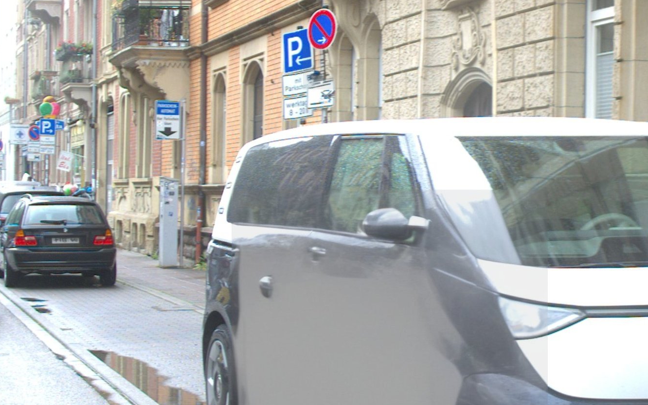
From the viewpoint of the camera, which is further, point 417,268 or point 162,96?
point 162,96

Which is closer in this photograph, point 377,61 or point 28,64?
point 377,61

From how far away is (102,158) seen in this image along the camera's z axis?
49590 millimetres

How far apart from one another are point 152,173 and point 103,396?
26853 millimetres

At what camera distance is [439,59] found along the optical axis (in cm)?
1884

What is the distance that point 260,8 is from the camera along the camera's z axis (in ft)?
93.0

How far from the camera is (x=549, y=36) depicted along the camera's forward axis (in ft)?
51.1

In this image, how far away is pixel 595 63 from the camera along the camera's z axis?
15.2m

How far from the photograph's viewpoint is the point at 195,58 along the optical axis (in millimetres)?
32571

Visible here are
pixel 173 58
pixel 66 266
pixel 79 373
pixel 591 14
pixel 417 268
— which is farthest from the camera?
pixel 173 58

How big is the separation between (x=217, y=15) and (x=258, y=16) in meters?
3.38

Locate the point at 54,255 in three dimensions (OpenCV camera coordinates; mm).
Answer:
(-4093, 794, 25380)

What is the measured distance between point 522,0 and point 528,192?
785 centimetres

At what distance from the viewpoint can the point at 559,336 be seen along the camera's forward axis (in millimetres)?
6483

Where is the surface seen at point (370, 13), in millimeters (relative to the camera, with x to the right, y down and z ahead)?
(601, -2406, 21406)

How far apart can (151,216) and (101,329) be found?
20503 millimetres

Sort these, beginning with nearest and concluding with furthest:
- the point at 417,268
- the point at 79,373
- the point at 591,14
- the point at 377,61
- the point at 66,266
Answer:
the point at 417,268 → the point at 79,373 → the point at 591,14 → the point at 377,61 → the point at 66,266

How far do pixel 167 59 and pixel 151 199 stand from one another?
7396mm

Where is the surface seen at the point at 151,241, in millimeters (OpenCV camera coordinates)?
(-4043, 906, 39094)

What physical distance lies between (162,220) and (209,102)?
514 centimetres

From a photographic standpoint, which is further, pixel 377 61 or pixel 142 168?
pixel 142 168

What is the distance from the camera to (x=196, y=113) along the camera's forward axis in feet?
104

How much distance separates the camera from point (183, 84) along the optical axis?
107ft
